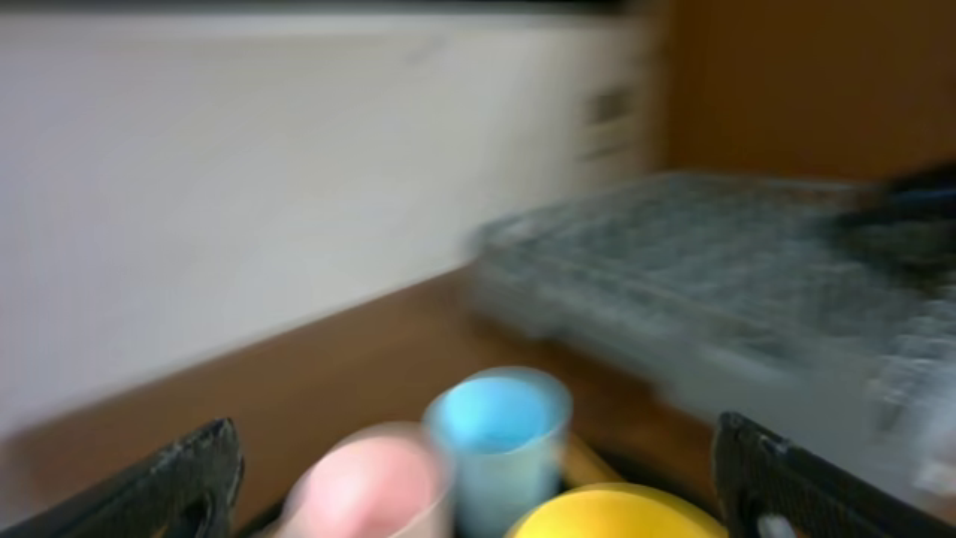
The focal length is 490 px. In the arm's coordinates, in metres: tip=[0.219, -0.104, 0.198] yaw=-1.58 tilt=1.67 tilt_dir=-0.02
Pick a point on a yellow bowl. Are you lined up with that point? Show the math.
Yellow bowl: at (605, 510)
Spot straight below the gripper: below the picture
Gap right in the picture ≈ 0.061 m
Gap up in the picture ≈ 0.135 m
Picture right, in the arm's axes = (cos(yaw), sin(yaw)) = (cos(-1.58), sin(-1.58)) = (-0.009, -1.000)
Picture up, in the arm's axes = (-sin(yaw), cos(yaw)) = (1.000, -0.009)
Move = gap right · picture right + gap up · picture up = 0.061 · (-0.009, -1.000) + 0.135 · (1.000, -0.009) = (0.134, -0.062) m
New position = tip + move = (0.219, -0.104) + (0.134, -0.062) = (0.353, -0.166) m
Distance to move = √(0.134² + (-0.062)²) = 0.148 m
Lined up (within 0.02 m)? 0.148 ≥ 0.02, so no
